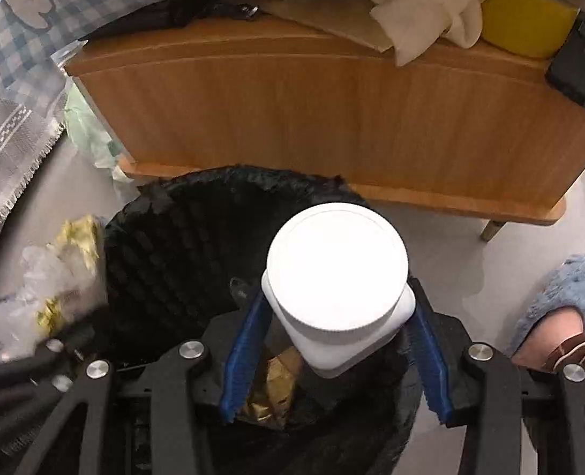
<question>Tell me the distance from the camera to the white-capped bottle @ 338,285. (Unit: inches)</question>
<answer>3.2</answer>
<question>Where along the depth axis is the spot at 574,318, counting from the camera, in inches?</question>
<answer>12.0</answer>
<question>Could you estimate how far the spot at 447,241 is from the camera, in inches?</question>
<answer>18.9</answer>
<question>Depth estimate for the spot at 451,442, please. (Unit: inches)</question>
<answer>13.9</answer>
